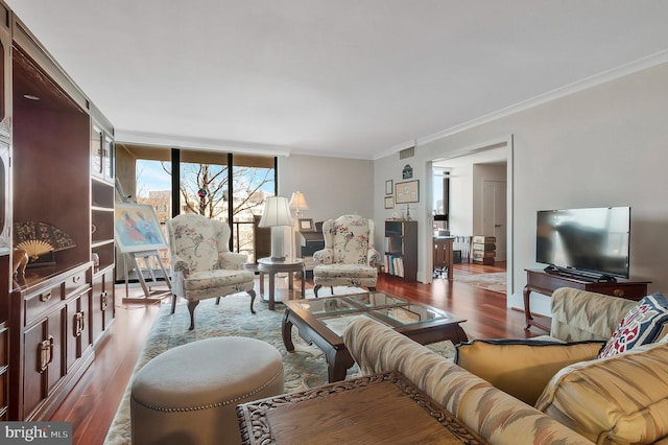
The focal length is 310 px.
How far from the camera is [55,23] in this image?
6.63 ft

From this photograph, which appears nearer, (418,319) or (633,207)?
(418,319)

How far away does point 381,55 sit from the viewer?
244cm

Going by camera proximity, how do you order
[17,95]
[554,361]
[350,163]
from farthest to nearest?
[350,163] → [17,95] → [554,361]

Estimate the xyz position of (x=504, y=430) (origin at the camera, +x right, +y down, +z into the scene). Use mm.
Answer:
(311, 379, 573)

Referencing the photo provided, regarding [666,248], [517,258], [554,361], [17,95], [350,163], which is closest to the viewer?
[554,361]

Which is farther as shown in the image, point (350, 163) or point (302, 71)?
point (350, 163)

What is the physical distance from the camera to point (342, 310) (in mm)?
2246

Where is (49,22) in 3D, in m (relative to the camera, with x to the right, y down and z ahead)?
(-1.82, -1.28, 2.01)

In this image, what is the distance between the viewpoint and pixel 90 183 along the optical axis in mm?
2312

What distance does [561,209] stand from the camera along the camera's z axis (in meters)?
3.13

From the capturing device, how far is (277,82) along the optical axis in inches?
113

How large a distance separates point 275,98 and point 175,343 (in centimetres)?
247

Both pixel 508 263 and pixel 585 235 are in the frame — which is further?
pixel 508 263

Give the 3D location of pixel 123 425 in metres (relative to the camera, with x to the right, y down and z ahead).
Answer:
(-1.07, 1.03, 1.60)

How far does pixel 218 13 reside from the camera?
1.93 m

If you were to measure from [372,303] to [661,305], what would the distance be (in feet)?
5.58

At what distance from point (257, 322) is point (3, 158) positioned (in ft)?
7.42

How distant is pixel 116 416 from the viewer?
169cm

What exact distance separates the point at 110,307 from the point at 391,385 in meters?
3.13

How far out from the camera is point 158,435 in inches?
46.6

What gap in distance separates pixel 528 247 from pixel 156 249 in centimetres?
444

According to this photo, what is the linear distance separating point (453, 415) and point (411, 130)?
431 cm
